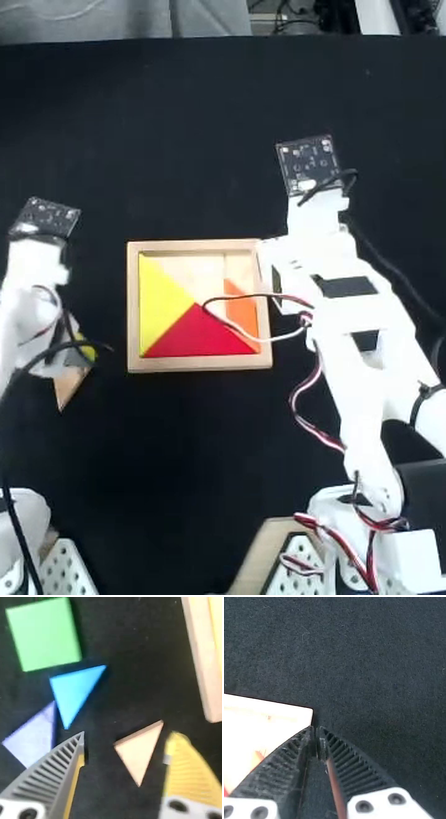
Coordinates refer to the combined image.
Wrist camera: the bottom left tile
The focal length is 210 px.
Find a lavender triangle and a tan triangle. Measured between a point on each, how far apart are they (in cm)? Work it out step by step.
Lavender triangle: at (32, 736), depth ≈ 13.4 cm
Tan triangle: at (138, 750), depth ≈ 13.8 cm
Gap across the image ≈ 6.9 cm
Depth gap = 13.8 - 13.4 = 0.4 cm
Distance = sqrt(gap across the image^2 + depth gap^2) = sqrt(6.9^2 + 0.4^2) = 6.9 cm
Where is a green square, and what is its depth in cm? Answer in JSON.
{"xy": [43, 634], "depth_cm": 11.7}
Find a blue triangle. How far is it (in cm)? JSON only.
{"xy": [74, 692], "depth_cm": 12.4}
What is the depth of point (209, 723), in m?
0.14
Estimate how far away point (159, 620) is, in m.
0.12
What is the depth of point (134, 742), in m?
0.14
